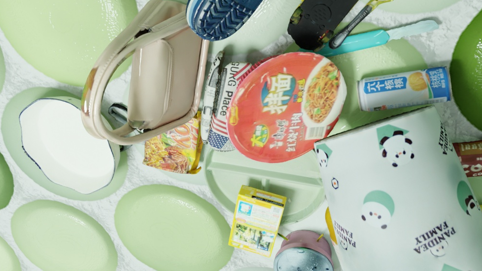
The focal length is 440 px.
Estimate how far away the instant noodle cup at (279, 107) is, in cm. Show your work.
Opposite edges: (228, 106), (343, 105)
True size across the view ≈ 17.6 cm
Size in pixels = √((343 - 228)² + (106 - 105)²) = 115 px
Depth = focal length × true size / size in pixels = 440 × 17.6 / 115 = 67.3 cm
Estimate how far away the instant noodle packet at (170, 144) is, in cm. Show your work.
Opposite edges: (198, 111), (198, 171)
True size across the view ≈ 10.7 cm
Size in pixels = 171 - 111 = 60 px
Depth = focal length × true size / size in pixels = 440 × 10.7 / 60 = 78.5 cm
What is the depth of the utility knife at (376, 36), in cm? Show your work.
Opposite edges: (314, 52), (438, 25)
True size across the view ≈ 19.1 cm
Size in pixels = √((438 - 314)² + (52 - 25)²) = 127 px
Depth = focal length × true size / size in pixels = 440 × 19.1 / 127 = 66.2 cm
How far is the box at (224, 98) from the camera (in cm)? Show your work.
Opposite edges: (236, 61), (219, 150)
True size across the view ≈ 14.8 cm
Size in pixels = √((236 - 219)² + (150 - 61)²) = 91 px
Depth = focal length × true size / size in pixels = 440 × 14.8 / 91 = 71.6 cm
